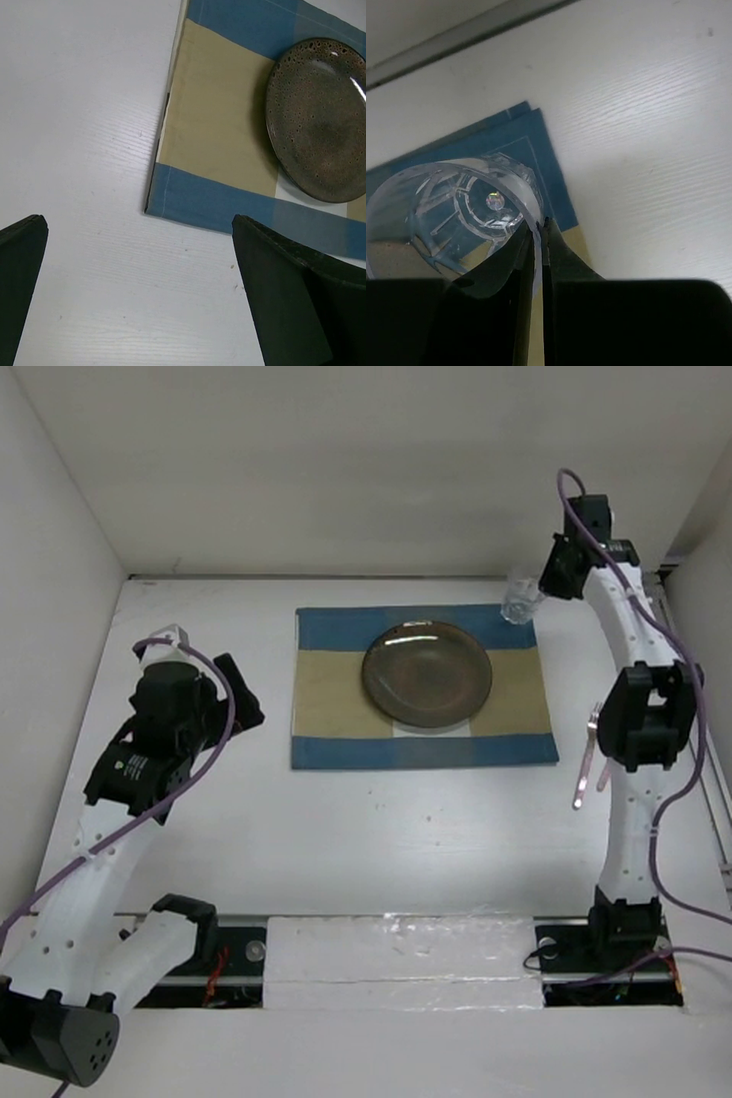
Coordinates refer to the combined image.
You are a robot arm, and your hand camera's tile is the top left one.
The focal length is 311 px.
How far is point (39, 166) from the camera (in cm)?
33.4
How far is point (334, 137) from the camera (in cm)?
46.1
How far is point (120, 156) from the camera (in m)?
0.363
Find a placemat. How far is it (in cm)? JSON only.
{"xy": [220, 104], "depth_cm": 40.6}
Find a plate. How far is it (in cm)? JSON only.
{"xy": [328, 120], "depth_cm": 46.0}
